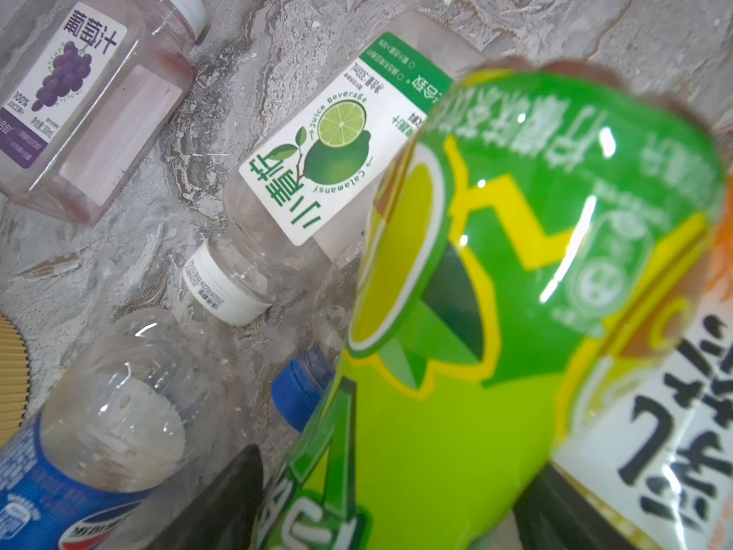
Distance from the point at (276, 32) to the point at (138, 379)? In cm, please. 21.7 cm.
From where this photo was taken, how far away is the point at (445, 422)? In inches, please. 2.4 in.
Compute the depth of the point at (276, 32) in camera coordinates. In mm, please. 219 mm.
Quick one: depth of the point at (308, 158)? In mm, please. 140 mm.
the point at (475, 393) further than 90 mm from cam No.
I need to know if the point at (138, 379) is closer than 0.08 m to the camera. No.
